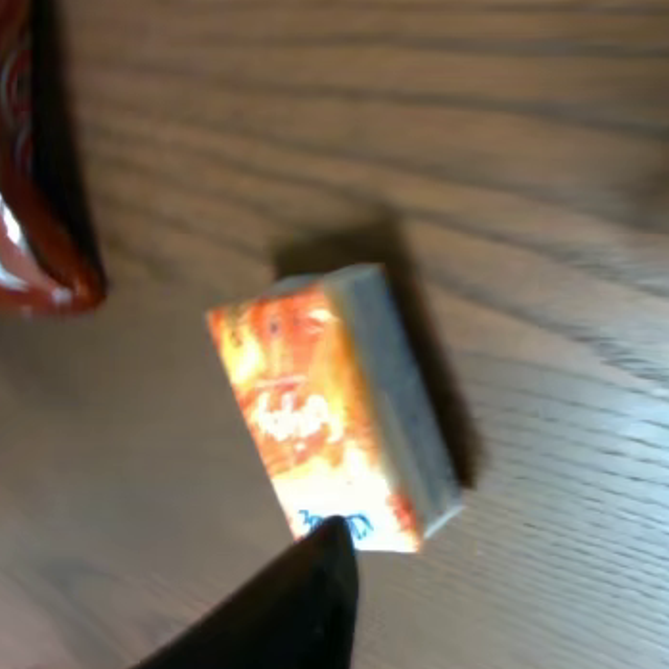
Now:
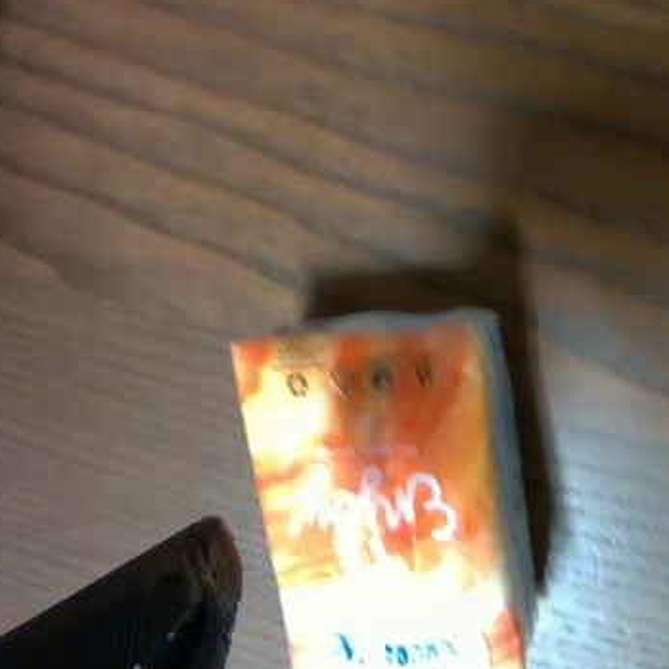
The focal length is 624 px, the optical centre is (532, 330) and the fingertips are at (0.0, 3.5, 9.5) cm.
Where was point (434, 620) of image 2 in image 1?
[350, 500]
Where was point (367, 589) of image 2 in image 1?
[308, 479]
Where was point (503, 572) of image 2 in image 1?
[386, 466]
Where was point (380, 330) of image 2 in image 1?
[279, 291]
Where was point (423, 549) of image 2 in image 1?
[329, 450]
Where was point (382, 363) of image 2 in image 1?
[275, 316]
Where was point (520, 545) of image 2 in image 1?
[423, 447]
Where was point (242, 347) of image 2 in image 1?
[212, 314]
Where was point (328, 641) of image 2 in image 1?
[300, 515]
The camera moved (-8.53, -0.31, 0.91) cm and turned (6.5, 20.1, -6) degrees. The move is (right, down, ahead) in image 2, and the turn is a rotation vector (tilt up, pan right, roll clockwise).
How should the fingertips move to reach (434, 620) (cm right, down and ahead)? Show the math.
Match in image 1: (350, 500)
Lens distortion: small
Corrected for the turn = (350, 500) rotated by (-6.5, -20.1, 6) degrees = (30, 585)
Shift in x = 30 − 434 = -404 px
Pixels from centre = 30 − 532 = -502 px
Depth = (focal length × move right − pixels from centre × move ahead) ÷ shift = (624 × (-8.53) − (-502) × 0.91) ÷ (-404) = (-5322.72 − (-456.82)) ÷ (-404) = -4865.9 ÷ (-404) = 12.0 cm
Right of the camera = (x − centre x) × depth ÷ focal length = (434 − 532) × 12.0 ÷ 624 = -1.9 cm
Down from the camera = (y − centre y) × depth ÷ focal length = (620 − 330) × 12.0 ÷ 624 = 5.6 cm
Offset = (right, down, depth) − fingertips = (-1.9, 5.6, 12.0) − (0.0, 3.5, 9.5) = (-1.9, 2.1, 2.5) cm
Is that point where the fingertips would close? no
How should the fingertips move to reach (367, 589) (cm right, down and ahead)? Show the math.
Match in image 1: (308, 479)
Lens distortion: small
Corrected for the turn = (308, 479) rotated by (-6.5, -20.1, 6) degrees = (-29, 557)
Shift in x = -29 − 367 = -396 px
Pixels from centre = -29 − 532 = -561 px
Depth = (focal length × move right − pixels from centre × move ahead) ÷ shift = (624 × (-8.53) − (-561) × 0.91) ÷ (-396) = (-5322.72 − (-510.51)) ÷ (-396) = -4812.21 ÷ (-396) = 12.2 cm
Right of the camera = (x − centre x) × depth ÷ focal length = (367 − 532) × 12.2 ÷ 624 = -3.2 cm
Down from the camera = (y − centre y) × depth ÷ focal length = (589 − 330) × 12.2 ÷ 624 = 5.1 cm
Offset = (right, down, depth) − fingertips = (-3.2, 5.1, 12.2) − (0.0, 3.5, 9.5) = (-3.2, 1.6, 2.7) cm
Is that point where the fingertips would close? no
